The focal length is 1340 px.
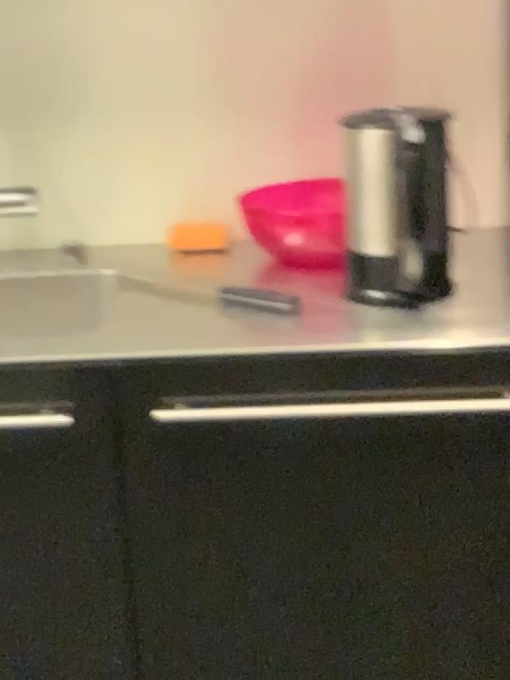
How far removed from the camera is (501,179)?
77.9 inches

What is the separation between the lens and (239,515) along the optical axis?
164cm

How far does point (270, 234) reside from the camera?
2.01 meters

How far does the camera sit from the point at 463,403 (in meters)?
1.58

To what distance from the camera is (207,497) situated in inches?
64.1

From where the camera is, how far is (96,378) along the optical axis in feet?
5.22

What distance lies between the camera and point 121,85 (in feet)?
6.87

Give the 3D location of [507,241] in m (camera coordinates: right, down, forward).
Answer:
(0.34, -0.14, 1.86)

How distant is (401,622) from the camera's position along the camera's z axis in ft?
5.48

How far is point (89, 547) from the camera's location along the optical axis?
166cm
